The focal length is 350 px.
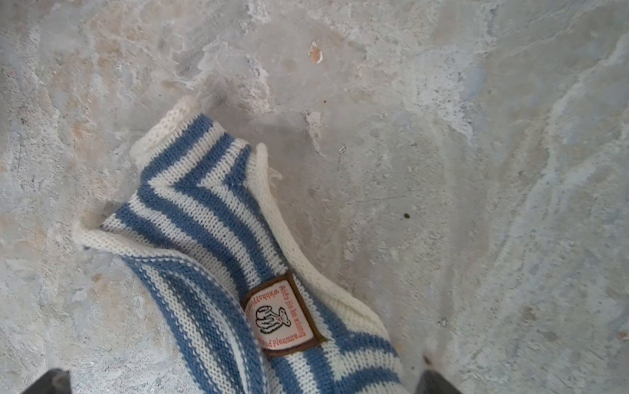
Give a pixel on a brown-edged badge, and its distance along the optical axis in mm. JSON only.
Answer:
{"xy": [281, 319], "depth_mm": 173}

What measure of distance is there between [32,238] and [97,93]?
84 mm

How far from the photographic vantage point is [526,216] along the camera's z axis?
213 millimetres

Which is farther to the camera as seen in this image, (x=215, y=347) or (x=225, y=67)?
(x=225, y=67)

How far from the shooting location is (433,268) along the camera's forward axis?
202 millimetres

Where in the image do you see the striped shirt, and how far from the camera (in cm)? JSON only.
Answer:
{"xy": [212, 232], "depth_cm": 17.5}

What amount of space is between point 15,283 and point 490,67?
28.4 cm

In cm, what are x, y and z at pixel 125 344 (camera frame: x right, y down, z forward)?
(-10.0, 7.3, 17.1)

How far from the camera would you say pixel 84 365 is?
0.165m

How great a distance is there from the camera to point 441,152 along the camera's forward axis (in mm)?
211

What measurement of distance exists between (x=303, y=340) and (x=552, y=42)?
203 millimetres

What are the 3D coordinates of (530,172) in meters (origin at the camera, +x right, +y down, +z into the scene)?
(0.108, -0.012, 0.217)

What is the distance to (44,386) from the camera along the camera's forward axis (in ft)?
0.230

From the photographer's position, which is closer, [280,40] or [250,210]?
[250,210]

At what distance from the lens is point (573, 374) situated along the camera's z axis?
206mm

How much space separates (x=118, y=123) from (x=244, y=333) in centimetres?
12.8

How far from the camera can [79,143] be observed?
0.177 meters

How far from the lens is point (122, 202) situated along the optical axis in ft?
0.587
